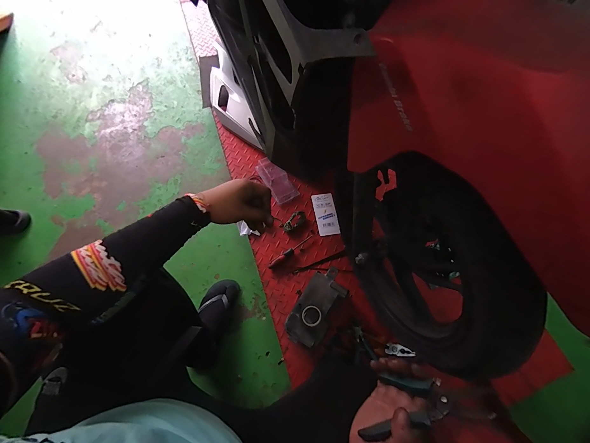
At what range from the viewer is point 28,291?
0.28m

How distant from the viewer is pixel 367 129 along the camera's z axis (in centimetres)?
29.8

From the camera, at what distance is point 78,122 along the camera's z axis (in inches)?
45.99

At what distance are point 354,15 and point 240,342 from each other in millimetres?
836

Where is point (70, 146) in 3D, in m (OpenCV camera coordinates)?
(-0.993, -0.332, 1.106)

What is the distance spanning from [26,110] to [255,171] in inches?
49.00

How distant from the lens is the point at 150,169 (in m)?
1.06

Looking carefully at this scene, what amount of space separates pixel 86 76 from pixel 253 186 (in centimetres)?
151.9

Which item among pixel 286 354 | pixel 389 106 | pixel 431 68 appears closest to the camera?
pixel 431 68

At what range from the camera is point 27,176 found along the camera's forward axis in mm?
1077

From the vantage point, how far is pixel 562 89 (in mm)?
175

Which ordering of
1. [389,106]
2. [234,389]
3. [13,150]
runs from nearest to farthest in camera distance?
[389,106] < [234,389] < [13,150]

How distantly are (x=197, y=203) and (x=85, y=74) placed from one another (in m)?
1.53

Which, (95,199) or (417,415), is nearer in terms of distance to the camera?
(417,415)

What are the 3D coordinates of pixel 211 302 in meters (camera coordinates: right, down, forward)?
(-0.264, 0.256, 0.792)

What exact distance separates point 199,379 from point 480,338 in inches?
29.70

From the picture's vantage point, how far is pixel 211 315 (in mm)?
767

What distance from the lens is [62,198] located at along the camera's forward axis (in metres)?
1.01

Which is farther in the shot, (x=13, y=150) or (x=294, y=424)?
(x=13, y=150)

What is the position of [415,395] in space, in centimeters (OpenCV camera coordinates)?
(16.8, 24.1, 34.7)

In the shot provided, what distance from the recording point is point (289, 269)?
73.3 centimetres

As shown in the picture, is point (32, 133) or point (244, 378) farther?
point (32, 133)

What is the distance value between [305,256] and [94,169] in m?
0.98
